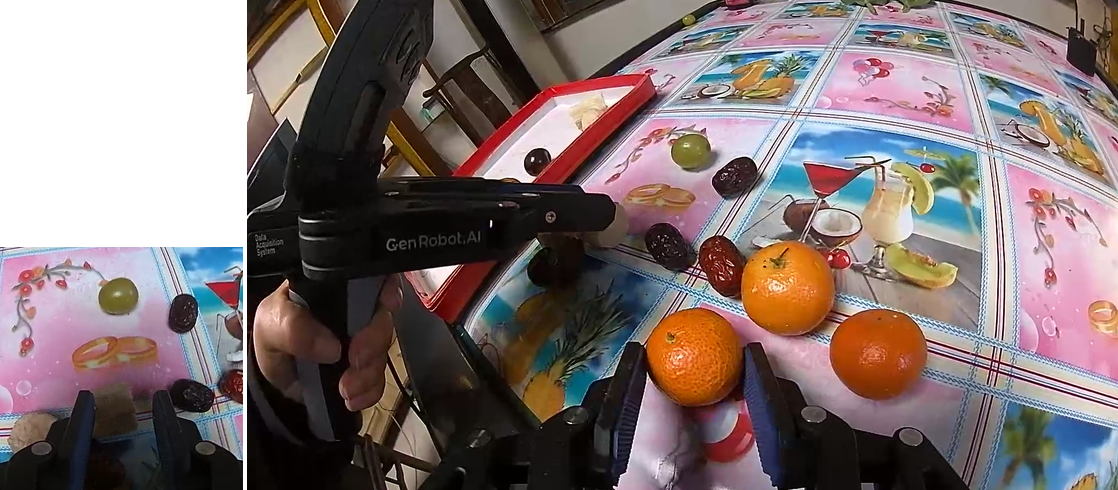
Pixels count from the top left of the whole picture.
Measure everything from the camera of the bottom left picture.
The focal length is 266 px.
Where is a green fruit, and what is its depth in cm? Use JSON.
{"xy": [118, 295], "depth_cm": 16.9}
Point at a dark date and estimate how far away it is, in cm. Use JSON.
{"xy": [103, 466], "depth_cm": 12.1}
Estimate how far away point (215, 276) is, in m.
0.210
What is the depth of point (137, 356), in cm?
16.8
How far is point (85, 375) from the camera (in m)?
0.159
